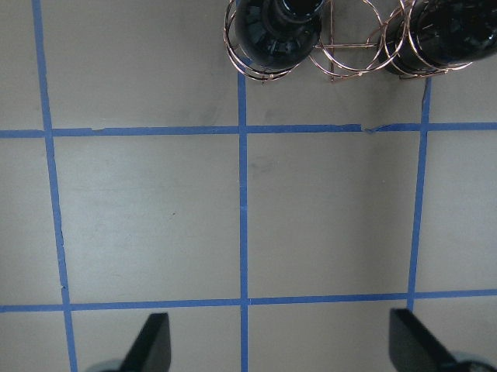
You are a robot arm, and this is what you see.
- Advance the TCP 18 centimeters along its approach direction: would it remain short of the bottle near (278, 31)? True or false?
- false
- how to center the jaws on the bottle near (278, 31)? left or right, up or down, how much
- 0.8 centimeters right, then 16.2 centimeters up
